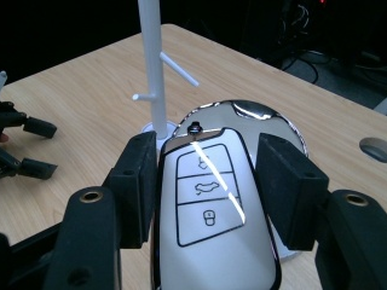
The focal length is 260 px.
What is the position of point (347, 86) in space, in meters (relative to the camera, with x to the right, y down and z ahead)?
(0.954, -0.364, 1.647)

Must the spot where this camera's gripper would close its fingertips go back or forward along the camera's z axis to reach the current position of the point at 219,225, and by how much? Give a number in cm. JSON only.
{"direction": "back", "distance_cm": 2.5}

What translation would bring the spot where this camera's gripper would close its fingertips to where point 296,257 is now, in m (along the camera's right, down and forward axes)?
(0.100, 0.108, 0.159)

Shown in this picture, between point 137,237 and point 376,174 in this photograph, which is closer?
point 137,237

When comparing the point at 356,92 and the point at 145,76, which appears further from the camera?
the point at 356,92

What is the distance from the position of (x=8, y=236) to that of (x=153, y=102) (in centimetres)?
22.1

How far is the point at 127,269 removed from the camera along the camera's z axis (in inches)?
10.26

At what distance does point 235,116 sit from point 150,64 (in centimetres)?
11.1

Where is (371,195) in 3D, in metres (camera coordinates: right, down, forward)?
(0.217, 0.061, 0.324)

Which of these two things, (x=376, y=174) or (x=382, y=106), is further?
(x=382, y=106)

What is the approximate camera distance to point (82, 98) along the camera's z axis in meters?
0.453

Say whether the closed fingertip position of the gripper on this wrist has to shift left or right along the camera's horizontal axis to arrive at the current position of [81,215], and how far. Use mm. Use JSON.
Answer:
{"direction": "left", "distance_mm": 32}

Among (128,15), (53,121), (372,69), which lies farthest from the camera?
(372,69)

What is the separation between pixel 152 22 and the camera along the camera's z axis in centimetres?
25.5

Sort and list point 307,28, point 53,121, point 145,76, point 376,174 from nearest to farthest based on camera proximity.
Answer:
1. point 376,174
2. point 53,121
3. point 145,76
4. point 307,28

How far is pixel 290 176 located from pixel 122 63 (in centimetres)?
52.0

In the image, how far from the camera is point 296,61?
1847mm

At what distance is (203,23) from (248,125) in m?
1.382

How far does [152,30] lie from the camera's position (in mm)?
260

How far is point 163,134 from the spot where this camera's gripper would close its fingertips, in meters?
0.257

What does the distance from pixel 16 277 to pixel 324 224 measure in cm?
7.9

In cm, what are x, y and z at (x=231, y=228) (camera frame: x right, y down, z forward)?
(1.2, 2.8, 8.7)

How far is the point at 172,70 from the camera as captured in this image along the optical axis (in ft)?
1.695

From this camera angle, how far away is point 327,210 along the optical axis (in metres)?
0.072

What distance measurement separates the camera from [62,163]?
0.353 m

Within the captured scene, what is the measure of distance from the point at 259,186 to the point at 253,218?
14mm

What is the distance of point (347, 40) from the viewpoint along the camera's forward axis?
1.557 m
